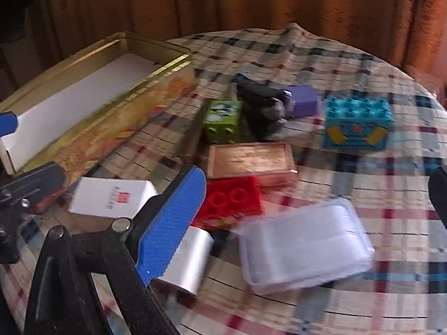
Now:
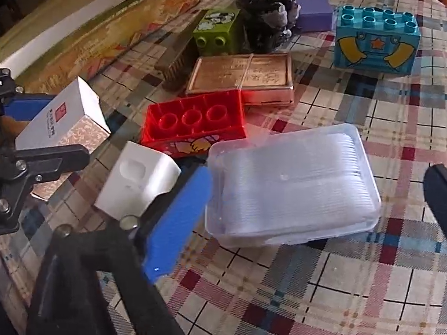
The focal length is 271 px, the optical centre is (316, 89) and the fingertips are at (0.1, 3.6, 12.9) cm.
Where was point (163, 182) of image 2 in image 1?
[203, 250]
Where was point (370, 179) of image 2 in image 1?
[362, 235]
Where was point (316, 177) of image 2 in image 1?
[322, 237]
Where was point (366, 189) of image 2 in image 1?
[360, 243]
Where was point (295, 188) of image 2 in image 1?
[307, 246]
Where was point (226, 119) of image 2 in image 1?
[247, 199]
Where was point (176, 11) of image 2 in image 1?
[177, 95]
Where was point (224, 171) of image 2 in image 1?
[251, 239]
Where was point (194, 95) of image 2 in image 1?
[216, 180]
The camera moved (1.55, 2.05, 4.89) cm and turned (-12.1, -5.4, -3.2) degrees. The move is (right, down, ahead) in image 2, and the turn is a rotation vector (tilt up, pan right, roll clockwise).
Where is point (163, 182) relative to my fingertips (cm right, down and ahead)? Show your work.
In image 1: (203, 250)
Lens distortion: large, but it mostly cancels out here
With the camera's turn undone = (203, 250) rotated by (12.1, 5.4, 3.2) degrees = (234, 172)
Shift in x = 234 - 163 = 71 px
Pixels from centre = 234 - 316 = -82 px
Depth = (focal length * move right - pixels from centre * move ahead) / shift = (271 * 1.55 - (-82) * 4.89) / 71 = (420.05 - (-400.98)) / 71 = 821.03 / 71 = 11.6 cm
Right of the camera ~ -7.8 cm
Down from the camera ~ 4.7 cm
Offset = (right, down, depth) - fingertips = (-7.8, 4.7, 11.6) - (0.1, 3.6, 12.9) = (-7.9, 1.1, -1.3) cm
Is that point where the fingertips would close? no
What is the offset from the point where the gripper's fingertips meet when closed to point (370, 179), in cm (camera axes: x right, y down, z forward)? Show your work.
In image 1: (362, 235)
Lens distortion: too large to triangulate
Estimated depth ~ 11.5 cm
Right of the camera ~ 2.4 cm
Down from the camera ~ 4.0 cm
Offset = (right, down, depth) - fingertips = (2.4, 4.0, 11.5) - (0.1, 3.6, 12.9) = (2.3, 0.4, -1.4) cm
Is that point where the fingertips would close? maybe
